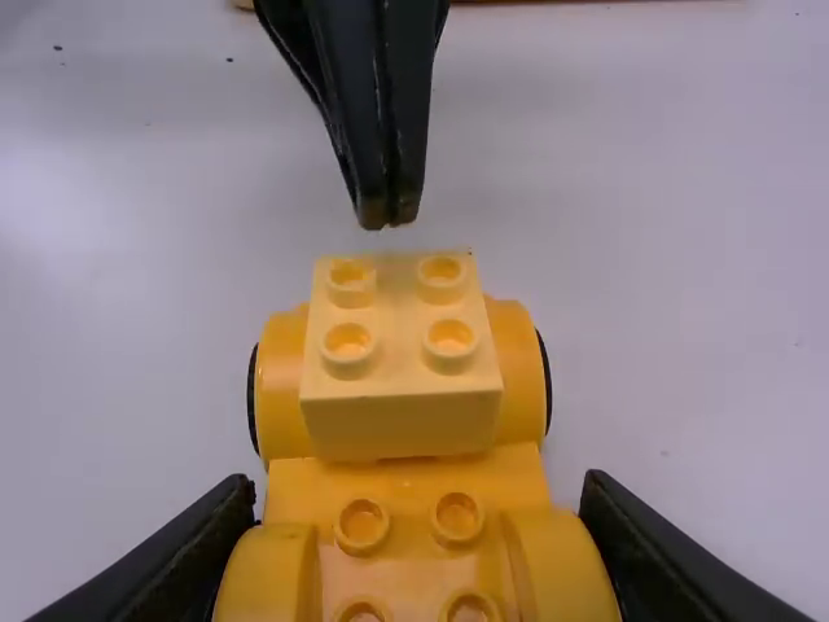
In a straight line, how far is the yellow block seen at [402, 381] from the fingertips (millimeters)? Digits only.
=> 29
